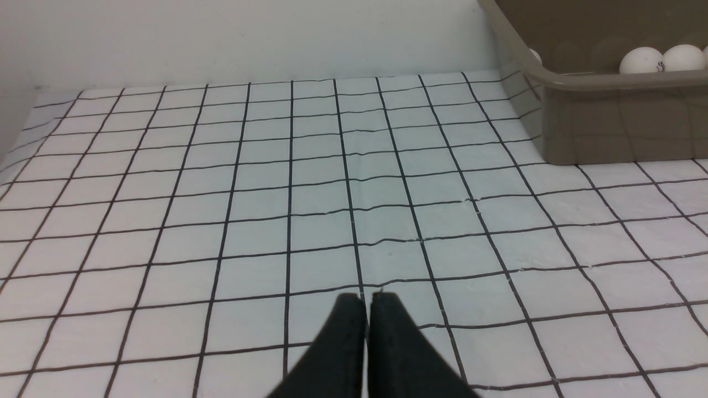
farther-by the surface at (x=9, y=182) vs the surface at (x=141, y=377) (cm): 15.3
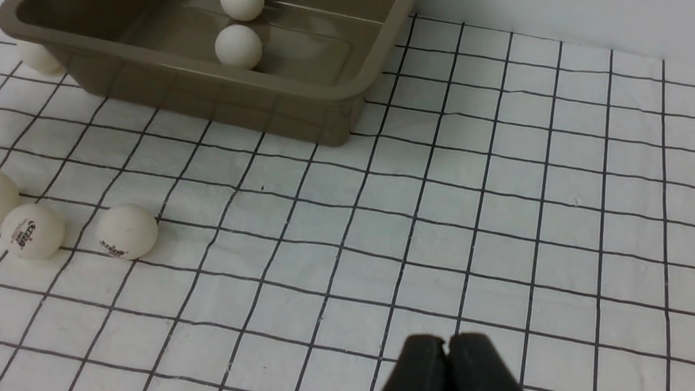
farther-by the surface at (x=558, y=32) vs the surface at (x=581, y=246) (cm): 14.4
